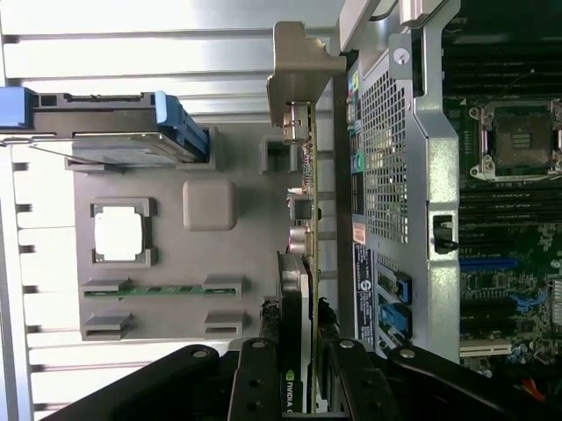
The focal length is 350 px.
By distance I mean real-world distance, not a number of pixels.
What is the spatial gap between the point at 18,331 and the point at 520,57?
0.553 meters

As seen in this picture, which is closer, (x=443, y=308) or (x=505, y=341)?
(x=443, y=308)

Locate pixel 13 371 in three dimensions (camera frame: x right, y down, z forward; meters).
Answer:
(-0.266, 0.157, 0.341)

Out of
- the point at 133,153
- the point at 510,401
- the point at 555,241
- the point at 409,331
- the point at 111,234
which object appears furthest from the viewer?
the point at 555,241

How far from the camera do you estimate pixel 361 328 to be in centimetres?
33.1

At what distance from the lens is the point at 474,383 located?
87 mm

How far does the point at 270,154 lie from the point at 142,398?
0.245 metres

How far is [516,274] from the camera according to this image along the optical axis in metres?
0.335

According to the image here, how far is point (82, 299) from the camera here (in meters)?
0.330

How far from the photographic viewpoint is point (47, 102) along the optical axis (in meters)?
0.178

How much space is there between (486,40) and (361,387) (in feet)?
1.168

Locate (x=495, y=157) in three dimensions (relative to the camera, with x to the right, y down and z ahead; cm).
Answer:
(20.5, -5.4, 32.6)

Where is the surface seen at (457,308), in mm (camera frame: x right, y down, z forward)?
(92, 49, 178)

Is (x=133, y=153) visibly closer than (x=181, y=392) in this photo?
No

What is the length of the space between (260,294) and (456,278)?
0.660 ft

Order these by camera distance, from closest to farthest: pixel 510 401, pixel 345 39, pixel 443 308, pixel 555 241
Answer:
pixel 510 401, pixel 443 308, pixel 345 39, pixel 555 241

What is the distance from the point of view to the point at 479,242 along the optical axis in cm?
33.0

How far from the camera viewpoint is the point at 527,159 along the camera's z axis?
0.327 metres

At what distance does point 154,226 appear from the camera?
33.1 centimetres

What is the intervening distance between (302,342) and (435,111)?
14.0 centimetres

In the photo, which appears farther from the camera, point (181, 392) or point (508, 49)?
point (508, 49)

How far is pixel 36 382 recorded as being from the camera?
34.2cm

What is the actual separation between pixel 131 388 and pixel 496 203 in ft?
1.146
